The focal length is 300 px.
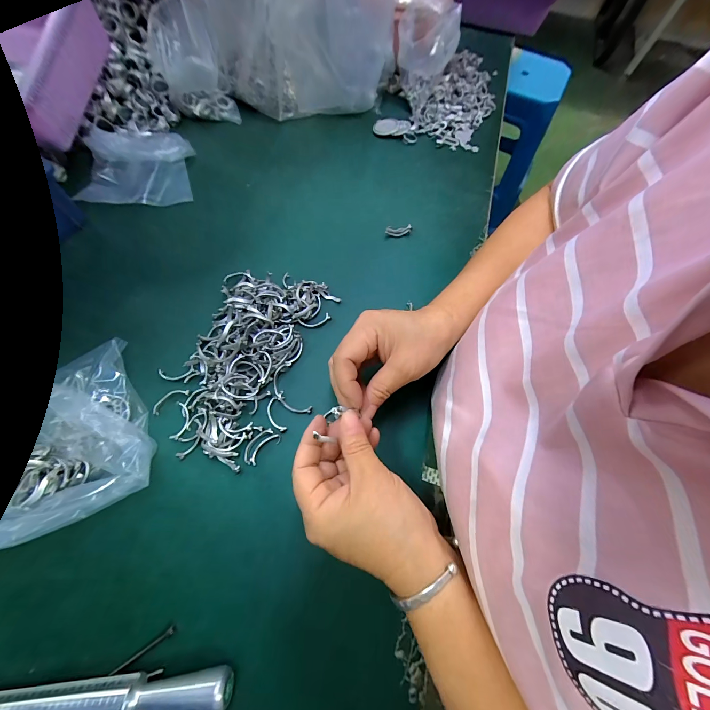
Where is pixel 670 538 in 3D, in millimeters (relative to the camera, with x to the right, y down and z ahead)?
(116, 67, 111)

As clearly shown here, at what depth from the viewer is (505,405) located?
201 millimetres

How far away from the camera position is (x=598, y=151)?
222 millimetres

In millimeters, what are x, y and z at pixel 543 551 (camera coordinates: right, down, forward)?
(85, 88, 136)

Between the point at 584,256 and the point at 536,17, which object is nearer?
the point at 584,256

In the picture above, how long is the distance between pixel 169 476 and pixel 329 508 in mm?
167

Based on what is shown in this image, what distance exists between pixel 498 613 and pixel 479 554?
0.081 ft

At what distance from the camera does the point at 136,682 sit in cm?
20.0

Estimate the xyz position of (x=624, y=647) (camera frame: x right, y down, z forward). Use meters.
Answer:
(0.089, 0.097, 0.100)

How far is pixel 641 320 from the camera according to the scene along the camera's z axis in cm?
14.1

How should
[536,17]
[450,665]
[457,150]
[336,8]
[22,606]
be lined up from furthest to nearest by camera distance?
[536,17]
[457,150]
[336,8]
[22,606]
[450,665]

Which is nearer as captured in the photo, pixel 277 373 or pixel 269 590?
pixel 269 590

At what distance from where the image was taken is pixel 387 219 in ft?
1.286

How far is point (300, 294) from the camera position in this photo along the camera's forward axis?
13.51 inches

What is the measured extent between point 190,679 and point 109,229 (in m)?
0.462

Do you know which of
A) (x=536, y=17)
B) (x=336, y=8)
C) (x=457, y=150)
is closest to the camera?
(x=336, y=8)

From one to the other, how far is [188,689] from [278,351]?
253 millimetres

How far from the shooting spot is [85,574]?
237 mm

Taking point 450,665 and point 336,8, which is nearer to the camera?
point 450,665

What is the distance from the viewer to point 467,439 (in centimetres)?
21.2

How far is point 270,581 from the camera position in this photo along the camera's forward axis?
0.782 ft

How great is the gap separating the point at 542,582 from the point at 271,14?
62.4cm

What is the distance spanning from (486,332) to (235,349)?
23.5cm
